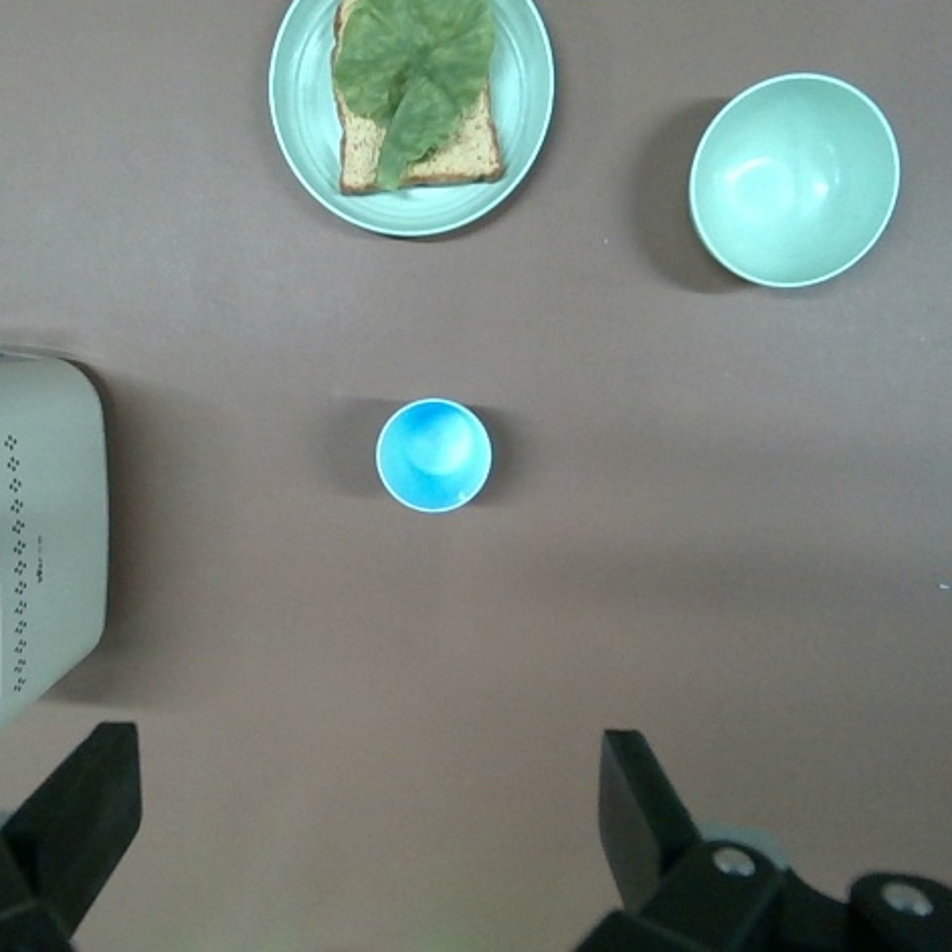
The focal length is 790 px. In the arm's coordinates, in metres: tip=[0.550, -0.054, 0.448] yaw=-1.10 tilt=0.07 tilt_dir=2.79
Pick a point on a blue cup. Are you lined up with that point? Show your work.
Blue cup: pixel (435, 445)
Going straight down, the gripper lands at: (437, 479)
Offset right in the picture ≈ -0.002 m
Offset up in the picture ≈ 0.025 m
Picture right, in the arm's axes = (cos(yaw), sin(yaw)) = (cos(-1.10), sin(-1.10)) = (0.454, -0.891)
Picture up, in the arm's axes = (-sin(yaw), cos(yaw)) = (0.891, 0.454)
Move = offset right × picture right + offset up × picture up = -0.002 × (0.454, -0.891) + 0.025 × (0.891, 0.454) = (0.021, 0.013) m
New position = tip + move = (0.550, -0.054) + (0.021, 0.013) = (0.571, -0.041) m
Distance to move = √(0.021² + 0.013²) = 0.025 m
Lined up (within 0.02 m)? 0.025 ≥ 0.02, so no
